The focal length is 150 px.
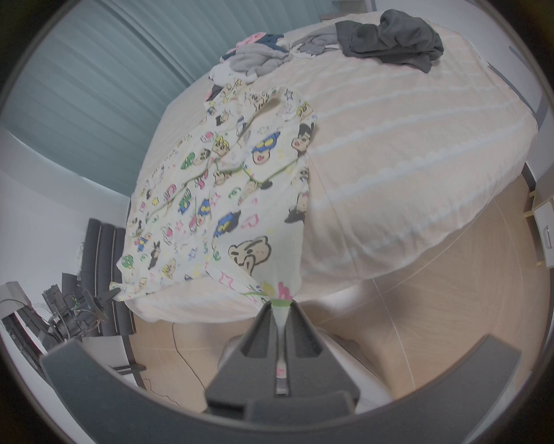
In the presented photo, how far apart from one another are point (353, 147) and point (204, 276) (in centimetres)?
29.7

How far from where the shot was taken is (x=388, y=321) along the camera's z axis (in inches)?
15.35

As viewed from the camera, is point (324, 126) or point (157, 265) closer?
point (324, 126)

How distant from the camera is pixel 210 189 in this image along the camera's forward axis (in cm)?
25.9

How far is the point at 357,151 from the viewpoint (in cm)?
17.9

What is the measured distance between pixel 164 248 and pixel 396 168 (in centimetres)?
43.0

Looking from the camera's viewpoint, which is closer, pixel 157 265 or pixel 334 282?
pixel 334 282

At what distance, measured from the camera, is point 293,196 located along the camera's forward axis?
16.7cm

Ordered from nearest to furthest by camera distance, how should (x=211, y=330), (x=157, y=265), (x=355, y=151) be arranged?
(x=355, y=151), (x=157, y=265), (x=211, y=330)

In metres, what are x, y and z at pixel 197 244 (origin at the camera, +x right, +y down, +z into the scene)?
(-0.135, 0.039, 0.234)

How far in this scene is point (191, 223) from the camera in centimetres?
25.4

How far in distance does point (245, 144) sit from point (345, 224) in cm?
22.2

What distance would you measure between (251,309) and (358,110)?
0.377 m

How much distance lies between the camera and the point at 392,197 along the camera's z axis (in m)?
0.150

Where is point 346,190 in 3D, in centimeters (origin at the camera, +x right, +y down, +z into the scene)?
(8.5, -3.8, 17.2)

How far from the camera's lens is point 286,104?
0.805 feet

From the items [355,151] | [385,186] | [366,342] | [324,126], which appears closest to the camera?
[385,186]

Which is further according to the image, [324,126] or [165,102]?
[165,102]

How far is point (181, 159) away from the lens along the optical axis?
345 mm

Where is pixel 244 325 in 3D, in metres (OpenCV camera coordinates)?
(-0.147, 0.478, 0.595)

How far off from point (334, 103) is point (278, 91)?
0.122 meters

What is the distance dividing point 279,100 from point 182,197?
0.975 ft

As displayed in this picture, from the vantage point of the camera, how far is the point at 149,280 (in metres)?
0.270
